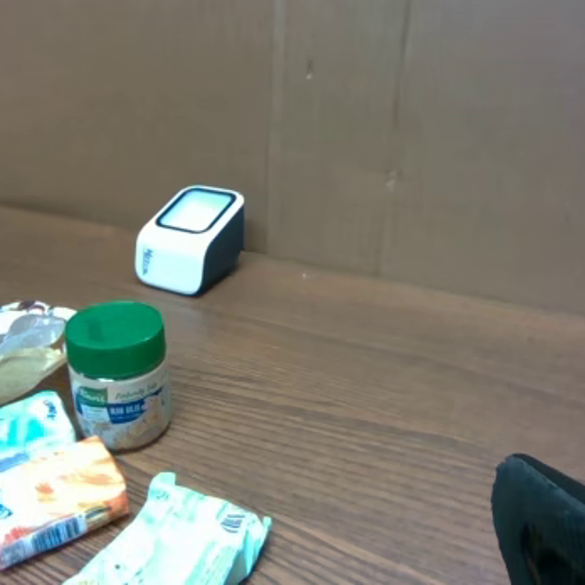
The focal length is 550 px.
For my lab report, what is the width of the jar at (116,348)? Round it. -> 6 cm
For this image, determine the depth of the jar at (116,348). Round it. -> 34 cm
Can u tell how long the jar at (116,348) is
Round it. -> 10 cm
